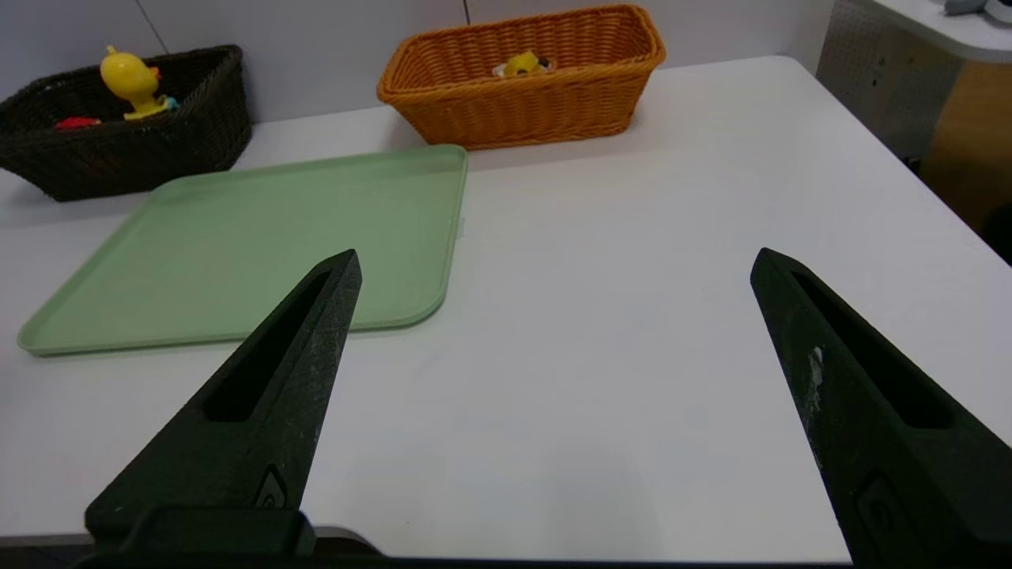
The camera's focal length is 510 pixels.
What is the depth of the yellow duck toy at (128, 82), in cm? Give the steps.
Actual span ≈ 5.9 cm
Endpoints: (111, 91), (158, 69)
Apparent span = sqrt((158 - 111)^2 + (91 - 69)^2) = 52 px
Depth = focal length * actual span / apparent span = 510 * 5.9 / 52 = 57.9 cm
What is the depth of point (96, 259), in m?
0.511
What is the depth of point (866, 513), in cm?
7.7
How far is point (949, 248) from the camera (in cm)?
36.4
